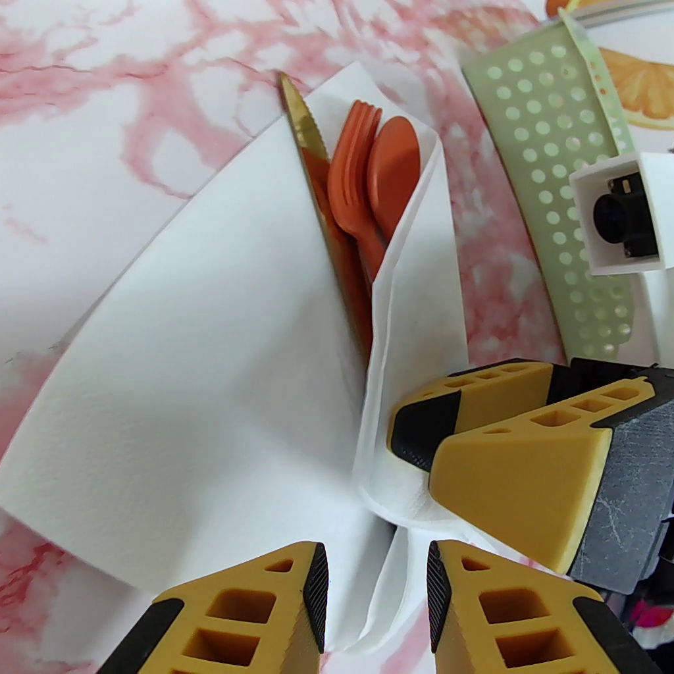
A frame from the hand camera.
Q1. Would the test x < width / 2 evaluate to true for the napkin at column 196, row 395?
A1. yes

Q2. If the image is split into two equal columns numbered 0 and 1 from the left, which holds the napkin at column 196, row 395, column 0 or column 1?
A2. column 0

